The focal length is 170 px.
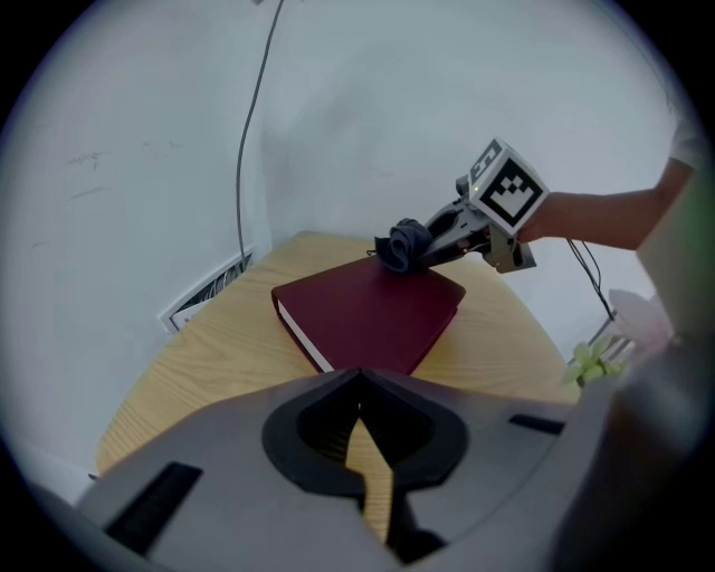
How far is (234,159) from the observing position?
299 millimetres

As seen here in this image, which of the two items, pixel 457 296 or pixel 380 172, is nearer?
pixel 457 296

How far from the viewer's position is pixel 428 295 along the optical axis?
20.4 centimetres

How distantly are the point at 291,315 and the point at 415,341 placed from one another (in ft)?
0.38

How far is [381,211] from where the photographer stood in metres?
0.46

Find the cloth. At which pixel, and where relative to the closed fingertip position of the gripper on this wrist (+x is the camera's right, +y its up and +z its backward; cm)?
[402,245], offset (4.5, 10.2, -8.4)

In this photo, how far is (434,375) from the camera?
0.530ft

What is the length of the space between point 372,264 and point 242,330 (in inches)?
7.57

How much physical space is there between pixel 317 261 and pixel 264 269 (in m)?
0.11

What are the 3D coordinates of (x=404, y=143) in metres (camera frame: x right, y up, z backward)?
(0.119, 0.363, -0.346)

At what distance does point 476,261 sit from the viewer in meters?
0.47

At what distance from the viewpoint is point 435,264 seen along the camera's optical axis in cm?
22.7

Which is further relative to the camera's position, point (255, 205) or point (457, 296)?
point (255, 205)

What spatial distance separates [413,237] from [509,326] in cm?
24.4

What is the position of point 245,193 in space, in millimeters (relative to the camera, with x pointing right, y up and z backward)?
(-308, 252, -377)

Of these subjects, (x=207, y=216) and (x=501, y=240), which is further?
(x=207, y=216)

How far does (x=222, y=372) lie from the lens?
131 millimetres

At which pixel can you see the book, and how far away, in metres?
(375, 312), 0.159 metres

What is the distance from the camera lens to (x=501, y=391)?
0.470ft

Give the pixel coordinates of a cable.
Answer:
(245, 130)
